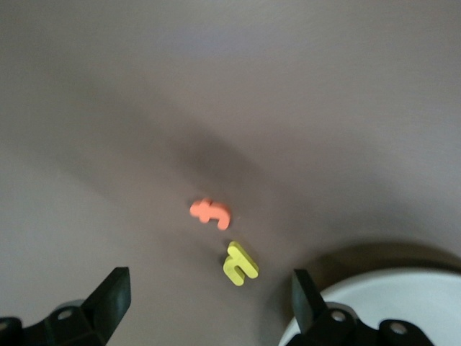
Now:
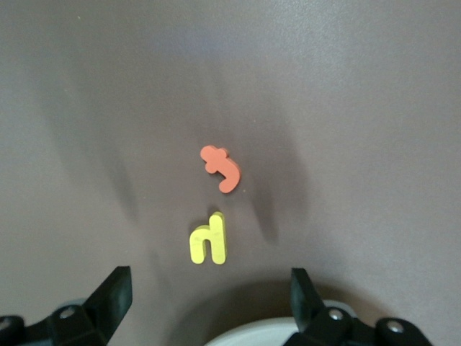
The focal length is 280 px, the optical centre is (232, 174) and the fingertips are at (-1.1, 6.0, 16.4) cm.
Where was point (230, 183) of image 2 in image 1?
[225, 220]
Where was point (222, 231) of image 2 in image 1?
[242, 255]
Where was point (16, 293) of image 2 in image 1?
out of view
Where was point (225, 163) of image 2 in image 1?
[213, 210]
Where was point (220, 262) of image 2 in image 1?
[255, 275]
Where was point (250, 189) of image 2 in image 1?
[243, 214]
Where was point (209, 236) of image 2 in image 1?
[236, 263]
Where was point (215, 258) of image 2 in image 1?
[250, 275]
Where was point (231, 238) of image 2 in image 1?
[252, 254]
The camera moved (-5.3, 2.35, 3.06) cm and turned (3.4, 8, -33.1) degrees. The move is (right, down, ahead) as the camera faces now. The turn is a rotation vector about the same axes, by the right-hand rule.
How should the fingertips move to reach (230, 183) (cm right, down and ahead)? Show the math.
Same point in image 1: (225, 220)
Lens distortion: small
Without the rotation = (225, 220) rotated by (-3.4, -8, 33.1) degrees = (158, 215)
Shift in x = 158 - 230 = -72 px
Pixels from centre = 158 - 232 = -74 px
Depth = (focal length · move right - pixels from centre · move ahead) / shift = (280 · (-5.3) - (-74) · 3.06) / (-72) = (-1484 - (-226.44)) / (-72) = -1257.56 / (-72) = 17.5 cm
Right of the camera = (x - centre x) · depth / focal length = (230 - 232) · 17.5 / 280 = -0.1 cm
Down from the camera = (y - centre y) · depth / focal length = (183 - 174) · 17.5 / 280 = 0.6 cm
Offset = (right, down, depth) - fingertips = (-0.1, 0.6, 17.5) - (-1.1, 6.0, 16.4) = (1.0, -5.4, 1.1) cm
Between the fingers? no
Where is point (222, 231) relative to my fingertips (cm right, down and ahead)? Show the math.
Same point in image 1: (242, 255)
Lens distortion: small
Without the rotation = (242, 255) rotated by (-3.4, -8, 33.1) degrees = (152, 255)
Shift in x = 152 - 222 = -70 px
Pixels from centre = 152 - 232 = -80 px
Depth = (focal length · move right - pixels from centre · move ahead) / shift = (280 · (-5.3) - (-80) · 3.06) / (-70) = (-1484 - (-244.8)) / (-70) = -1239.2 / (-70) = 17.7 cm
Right of the camera = (x - centre x) · depth / focal length = (222 - 232) · 17.7 / 280 = -0.6 cm
Down from the camera = (y - centre y) · depth / focal length = (231 - 174) · 17.7 / 280 = 3.6 cm
Offset = (right, down, depth) - fingertips = (-0.6, 3.6, 17.7) - (-1.1, 6.0, 16.4) = (0.5, -2.4, 1.3) cm
Between the fingers? no
